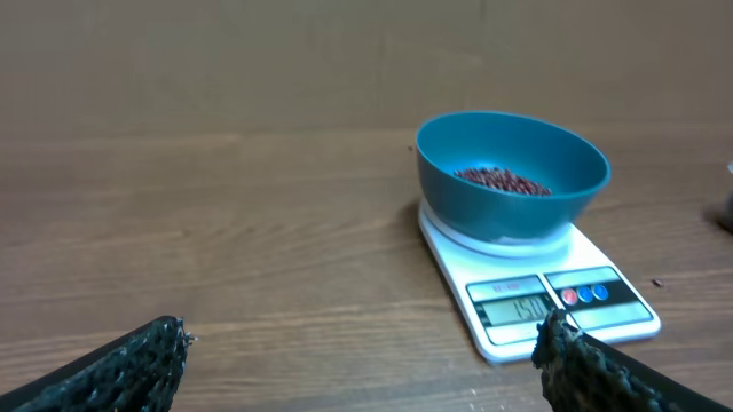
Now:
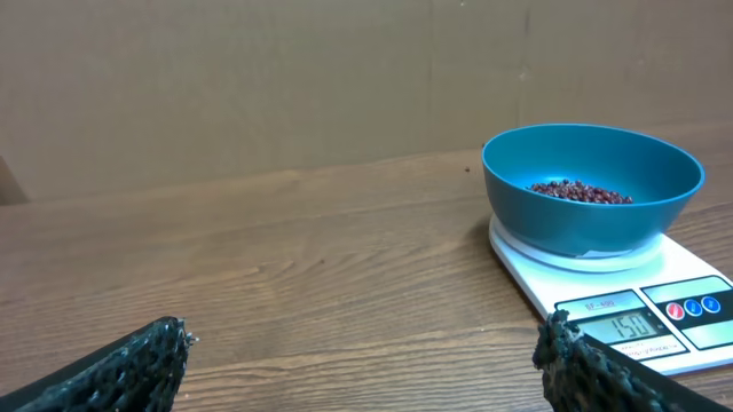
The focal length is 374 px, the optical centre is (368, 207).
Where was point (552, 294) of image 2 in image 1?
[467, 275]
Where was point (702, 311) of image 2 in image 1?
[592, 298]
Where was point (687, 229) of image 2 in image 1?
[596, 222]
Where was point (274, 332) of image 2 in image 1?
[190, 298]
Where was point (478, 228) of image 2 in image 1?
[409, 207]
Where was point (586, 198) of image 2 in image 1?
[510, 187]
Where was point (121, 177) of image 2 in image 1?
[37, 124]
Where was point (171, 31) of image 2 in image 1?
out of view
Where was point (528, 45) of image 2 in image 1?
[480, 30]
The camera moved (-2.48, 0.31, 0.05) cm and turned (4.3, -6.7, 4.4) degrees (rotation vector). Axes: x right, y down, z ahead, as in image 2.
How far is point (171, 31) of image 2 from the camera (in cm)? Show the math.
Same point in image 1: out of view, so can't triangulate
Depth by eye: about 50.1 cm
